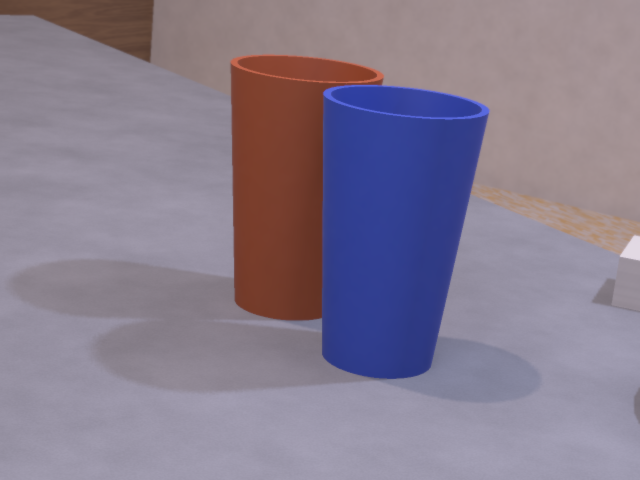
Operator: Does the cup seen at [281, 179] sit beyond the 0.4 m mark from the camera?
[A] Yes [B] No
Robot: [A] Yes
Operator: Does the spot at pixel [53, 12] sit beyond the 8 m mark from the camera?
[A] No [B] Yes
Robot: [A] No
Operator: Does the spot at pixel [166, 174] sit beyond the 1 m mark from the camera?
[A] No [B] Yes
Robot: [A] No
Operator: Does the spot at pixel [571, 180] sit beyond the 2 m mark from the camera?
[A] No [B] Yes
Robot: [B] Yes
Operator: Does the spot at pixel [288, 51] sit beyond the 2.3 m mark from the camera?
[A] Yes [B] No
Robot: [A] Yes
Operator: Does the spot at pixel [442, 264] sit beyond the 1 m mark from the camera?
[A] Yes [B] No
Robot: [B] No
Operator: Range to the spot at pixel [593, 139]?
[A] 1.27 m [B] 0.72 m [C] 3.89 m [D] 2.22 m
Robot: [C] 3.89 m
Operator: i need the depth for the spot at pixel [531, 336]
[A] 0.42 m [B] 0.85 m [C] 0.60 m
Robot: [C] 0.60 m
